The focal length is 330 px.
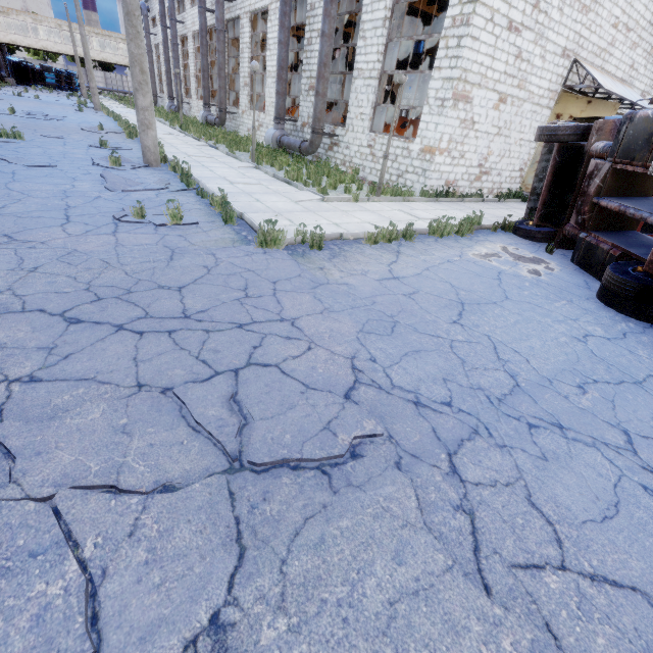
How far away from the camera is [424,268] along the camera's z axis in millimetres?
5938

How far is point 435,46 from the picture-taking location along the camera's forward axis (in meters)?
29.2

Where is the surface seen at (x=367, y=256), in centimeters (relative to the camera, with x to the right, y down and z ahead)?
(77, -130, 607)

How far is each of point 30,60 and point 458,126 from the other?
271 feet

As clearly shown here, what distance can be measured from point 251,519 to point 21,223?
6.08 metres

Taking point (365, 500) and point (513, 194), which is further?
point (513, 194)

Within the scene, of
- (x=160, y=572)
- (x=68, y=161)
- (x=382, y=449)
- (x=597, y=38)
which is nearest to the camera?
(x=160, y=572)

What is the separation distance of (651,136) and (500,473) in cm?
684

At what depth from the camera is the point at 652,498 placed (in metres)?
2.44

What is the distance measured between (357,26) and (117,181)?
40.3m

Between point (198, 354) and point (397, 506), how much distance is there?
7.06 feet

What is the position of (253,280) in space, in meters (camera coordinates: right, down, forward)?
(-1.03, -0.65, 4.60)

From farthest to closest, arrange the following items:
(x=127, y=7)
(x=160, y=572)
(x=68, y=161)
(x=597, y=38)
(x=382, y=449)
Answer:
(x=597, y=38)
(x=68, y=161)
(x=127, y=7)
(x=382, y=449)
(x=160, y=572)

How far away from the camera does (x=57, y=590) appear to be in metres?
1.50

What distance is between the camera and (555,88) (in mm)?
13203

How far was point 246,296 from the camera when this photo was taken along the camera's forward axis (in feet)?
13.7

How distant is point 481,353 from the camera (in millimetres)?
3803

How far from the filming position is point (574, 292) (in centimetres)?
598

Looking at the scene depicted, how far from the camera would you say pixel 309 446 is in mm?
2352

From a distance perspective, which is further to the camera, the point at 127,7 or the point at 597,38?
the point at 597,38

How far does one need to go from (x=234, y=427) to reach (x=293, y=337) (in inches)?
52.8

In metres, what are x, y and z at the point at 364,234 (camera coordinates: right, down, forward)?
(0.77, -1.87, 6.61)

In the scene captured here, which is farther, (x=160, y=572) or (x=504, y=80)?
(x=504, y=80)
